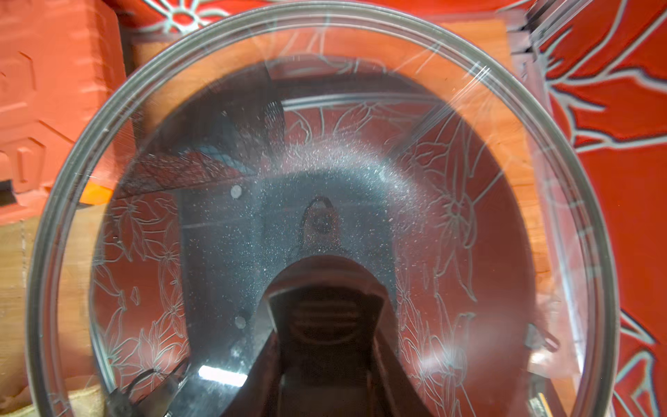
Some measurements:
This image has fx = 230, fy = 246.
Prompt: What is the distance between the surface at [126, 372] and the surface at [365, 366], measured point to point? [millimetres] Tell me briefly.
Response: 159 mm

Prompt: How much distance separates the camera from the surface at [527, 25]? [millimetres] Answer in a sentence.
Response: I'd say 312 mm.

Prompt: distance from camera to the surface at [365, 366]? [millimetres] Answer in a sentence.
Response: Its depth is about 75 mm.

Prompt: Estimate the distance from the camera to the surface at [130, 18]. [millimetres] Answer in a sentence.
Response: The camera is 280 mm from the surface at [130, 18].

Prompt: Determine whether the surface at [87, 45] is positioned at a distance of less than 100 mm from the camera. (yes/no)
Response: no

